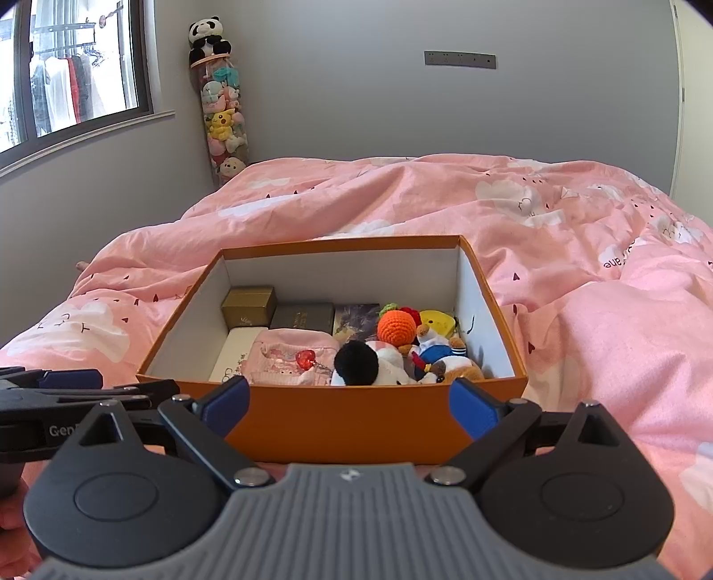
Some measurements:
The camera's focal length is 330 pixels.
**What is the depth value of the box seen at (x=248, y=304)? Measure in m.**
0.389

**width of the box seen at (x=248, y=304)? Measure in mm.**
69

